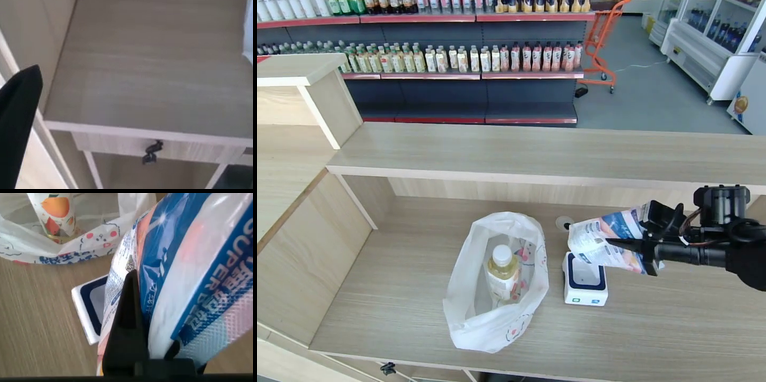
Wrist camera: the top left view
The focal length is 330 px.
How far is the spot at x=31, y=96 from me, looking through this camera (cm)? 12.1cm
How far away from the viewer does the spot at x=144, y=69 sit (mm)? 545mm
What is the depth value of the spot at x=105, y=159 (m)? 0.926m
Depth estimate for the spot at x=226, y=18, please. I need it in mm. 609mm
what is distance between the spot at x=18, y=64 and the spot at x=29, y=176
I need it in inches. 15.0in
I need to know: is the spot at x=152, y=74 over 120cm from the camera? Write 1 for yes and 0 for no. 0
